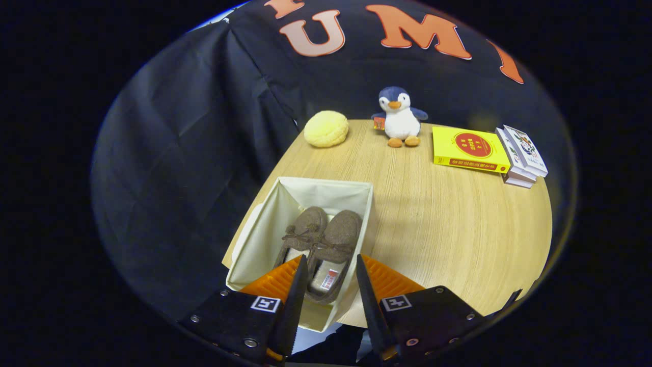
(1) Can I get the width of the yellow bun-shaped cushion? A rough figure will do.
Solution: 16 cm
(2) Can you tell me which is farther away, the open cream fabric storage box or the yellow bun-shaped cushion?
Solution: the yellow bun-shaped cushion
(3) What's the as-the-crow-flies distance from the open cream fabric storage box @ (265,224) to the yellow bun-shaped cushion @ (326,129)? A rough figure will do.
Solution: 40 cm
(4) Which object lies further away from the lens, the yellow book or the wooden table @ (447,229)?
Solution: the yellow book
